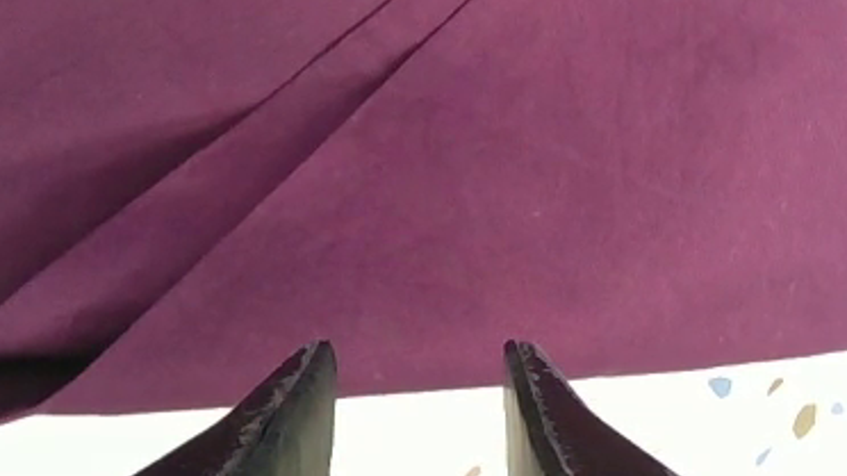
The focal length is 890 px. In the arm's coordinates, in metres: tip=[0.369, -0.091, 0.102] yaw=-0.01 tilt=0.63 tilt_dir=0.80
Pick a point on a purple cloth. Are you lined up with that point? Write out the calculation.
Purple cloth: at (645, 10)
Going straight down, the gripper lands at: (273, 179)
Error right in the image: about 0.112 m
Error up in the image: about 0.033 m
Image right, in the arm's axes = (cos(yaw), sin(yaw)) = (cos(-0.01), sin(-0.01)) = (1.000, -0.010)
Image up, in the arm's axes = (-sin(yaw), cos(yaw)) = (0.010, 1.000)
Move = error right * image right + error up * image up = 0.112 * (1.000, -0.010) + 0.033 * (0.010, 1.000) = (0.112, 0.032) m
New position = tip + move = (0.369, -0.091) + (0.112, 0.032) = (0.481, -0.059) m
Distance to move = sqrt(0.112^2 + 0.032^2) = 0.116 m
Lined up (within 0.02 m)? 0.116 >= 0.02, so no
